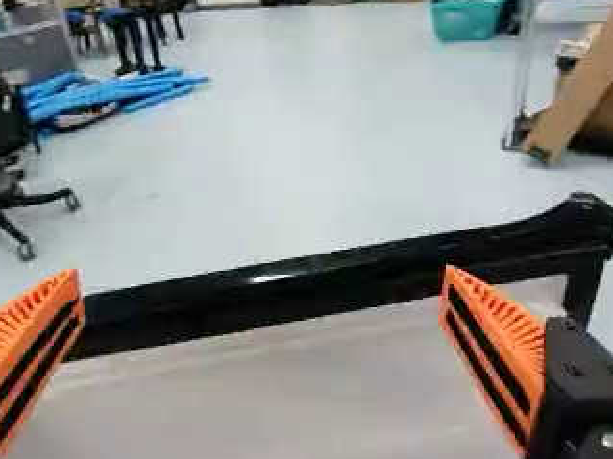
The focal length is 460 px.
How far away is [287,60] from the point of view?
397.9 cm

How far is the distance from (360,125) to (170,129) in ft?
3.827

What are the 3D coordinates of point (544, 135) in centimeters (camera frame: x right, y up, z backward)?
(96.8, 39.5, -196.0)

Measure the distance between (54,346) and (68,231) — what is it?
189.7 centimetres

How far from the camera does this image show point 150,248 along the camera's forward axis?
5.511ft

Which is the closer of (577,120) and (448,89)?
(577,120)

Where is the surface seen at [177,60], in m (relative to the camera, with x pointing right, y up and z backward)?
(-1.320, 1.736, -4.430)

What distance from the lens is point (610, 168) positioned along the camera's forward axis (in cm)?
196.4

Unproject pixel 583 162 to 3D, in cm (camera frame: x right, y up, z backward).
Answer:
(114.5, 29.2, -202.3)

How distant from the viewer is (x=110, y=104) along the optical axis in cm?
310.5

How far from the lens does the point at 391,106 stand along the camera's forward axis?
276.3 centimetres

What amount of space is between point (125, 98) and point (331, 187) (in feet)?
6.758

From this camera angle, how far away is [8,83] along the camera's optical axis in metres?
1.667

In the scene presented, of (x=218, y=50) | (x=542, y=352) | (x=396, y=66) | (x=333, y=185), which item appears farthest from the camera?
(x=218, y=50)

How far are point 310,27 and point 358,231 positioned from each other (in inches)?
160.66

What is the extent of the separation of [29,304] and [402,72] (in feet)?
11.500

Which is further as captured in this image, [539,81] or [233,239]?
[539,81]

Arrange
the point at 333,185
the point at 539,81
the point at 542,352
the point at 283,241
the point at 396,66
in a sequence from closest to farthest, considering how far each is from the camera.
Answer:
the point at 542,352 → the point at 283,241 → the point at 333,185 → the point at 539,81 → the point at 396,66

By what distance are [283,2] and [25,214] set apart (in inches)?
233.73

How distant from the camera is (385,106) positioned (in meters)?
2.771

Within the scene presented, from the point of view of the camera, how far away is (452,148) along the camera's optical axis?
2219 mm

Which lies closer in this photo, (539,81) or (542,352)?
(542,352)

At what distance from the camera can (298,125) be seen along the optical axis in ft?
8.597
